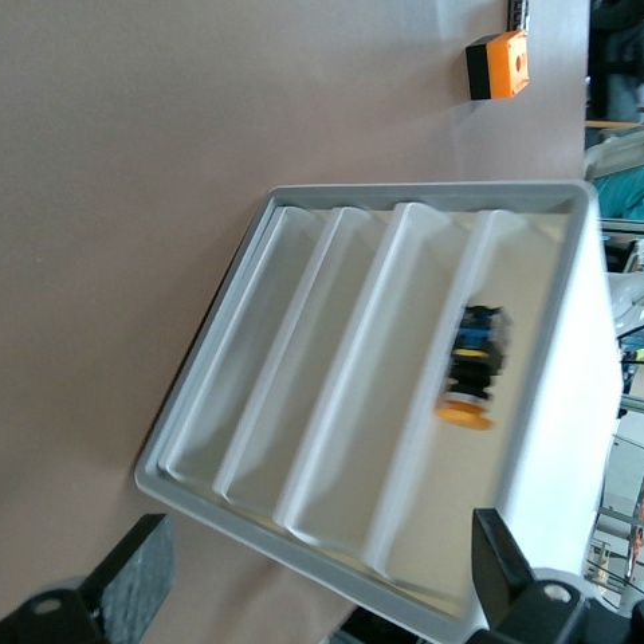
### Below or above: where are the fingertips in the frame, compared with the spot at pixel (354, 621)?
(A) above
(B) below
A

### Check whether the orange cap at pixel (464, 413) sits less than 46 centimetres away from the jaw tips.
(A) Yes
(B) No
A

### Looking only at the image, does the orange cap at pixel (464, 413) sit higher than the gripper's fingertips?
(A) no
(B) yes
B

